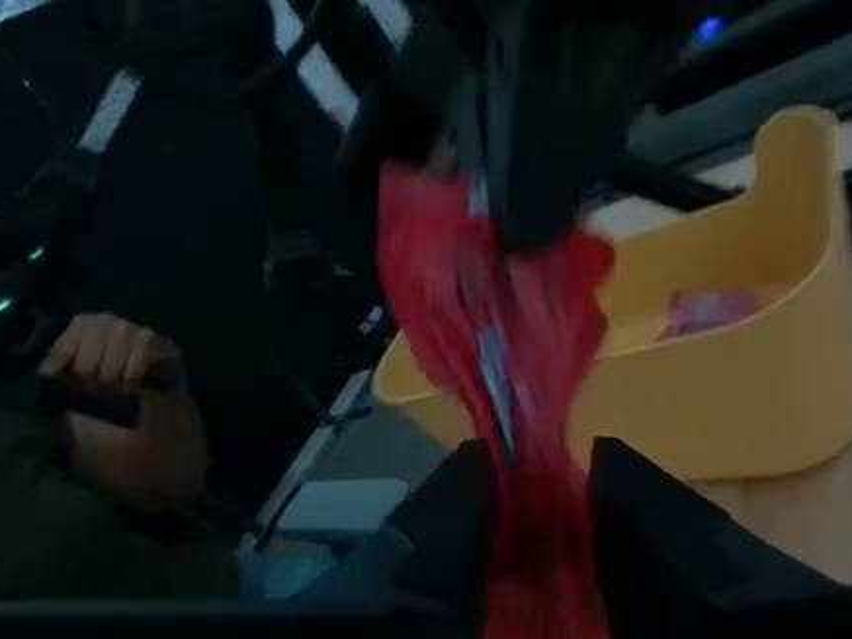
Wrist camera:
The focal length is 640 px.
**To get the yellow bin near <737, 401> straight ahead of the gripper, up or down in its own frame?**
down

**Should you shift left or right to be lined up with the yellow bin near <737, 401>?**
right

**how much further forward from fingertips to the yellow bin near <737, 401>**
~16.5 centimetres

